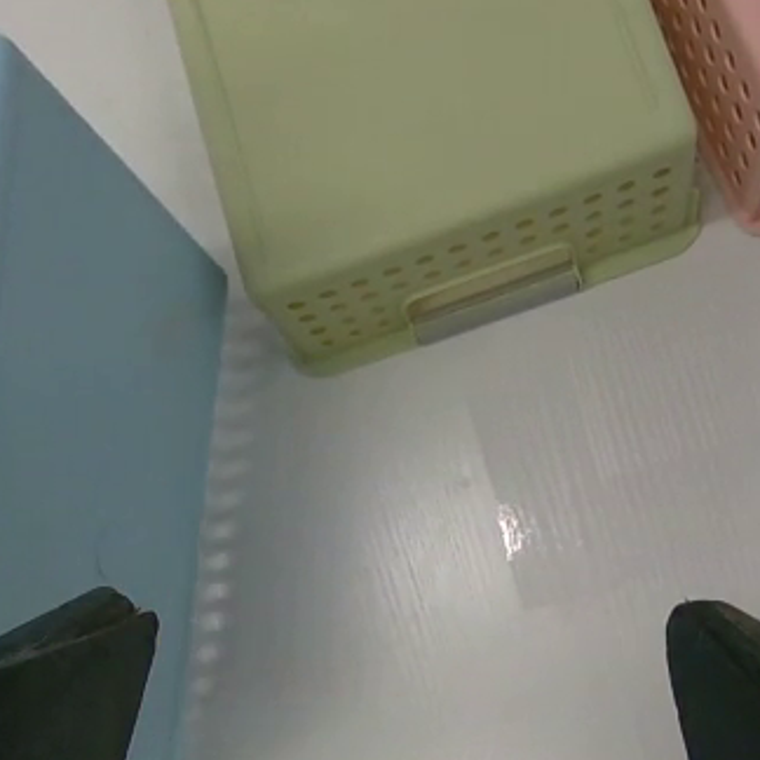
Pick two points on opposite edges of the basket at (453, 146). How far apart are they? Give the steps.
True size ≈ 18.8 cm
Opposite edges: (213, 167), (662, 47)
Size in pixels = √((662 - 213)² + (167 - 47)²) = 465 px
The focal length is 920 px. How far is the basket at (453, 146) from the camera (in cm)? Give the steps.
Distance = focal length × true size / size in pixels = 920 × 18.8 / 465 = 37.2 cm
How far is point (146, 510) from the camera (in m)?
0.360
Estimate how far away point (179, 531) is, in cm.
40.5
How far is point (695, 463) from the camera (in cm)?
41.8
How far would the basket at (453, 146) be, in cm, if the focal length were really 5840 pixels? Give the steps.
Distance = focal length × true size / size in pixels = 5840 × 18.8 / 465 = 236.1 cm
